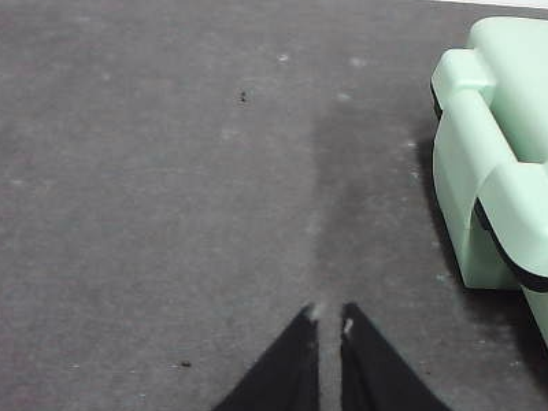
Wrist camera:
Query: How far back from the lens is the spot at (32, 191)? Measure in m. A rough figure will do.
Result: 0.35 m
Query: Between the spot at (281, 195) and the spot at (15, 96), which is nearer the lens?
Result: the spot at (281, 195)
Query: Need to know the nearer one: the spot at (291, 239) or the spot at (63, 392).
Result: the spot at (63, 392)
Query: Please tell me the depth of the spot at (284, 324) as seen from the camera. Measure in m. A rough figure will do.
Result: 0.28 m
Query: So how far away from us is the spot at (36, 70) in this picture? Measure in m. A rough figure will do.
Result: 0.47 m
Query: Estimate the true distance between the spot at (15, 96) and the spot at (63, 392). Measure in m. A rough figure will do.
Result: 0.26 m
